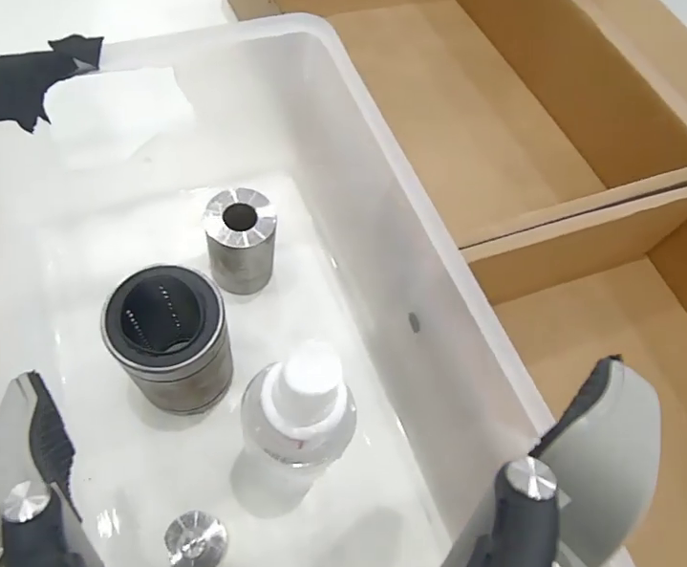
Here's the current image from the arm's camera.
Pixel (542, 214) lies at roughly 248 mm from the camera.
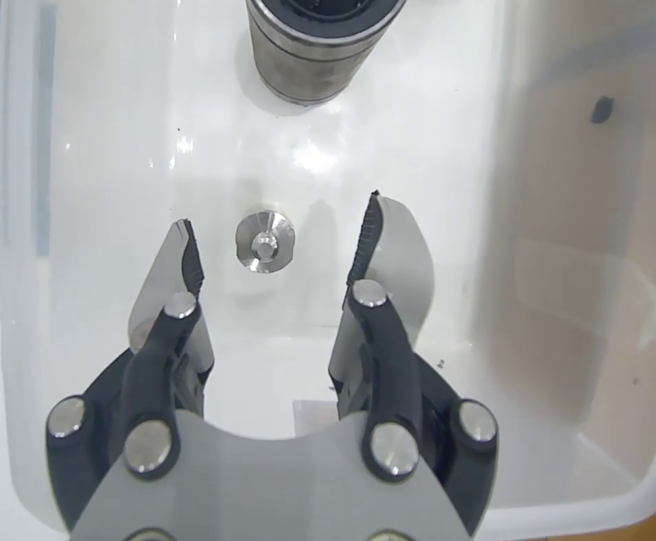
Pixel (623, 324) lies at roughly 120 mm from the camera.
